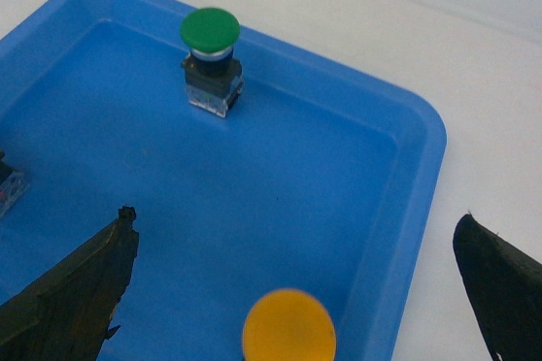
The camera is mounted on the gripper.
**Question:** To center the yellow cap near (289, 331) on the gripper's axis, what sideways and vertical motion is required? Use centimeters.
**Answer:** Right by 0.3 cm / down by 7.5 cm.

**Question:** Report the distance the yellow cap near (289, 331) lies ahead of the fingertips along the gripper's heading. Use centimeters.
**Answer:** Approx. 2.3 cm.

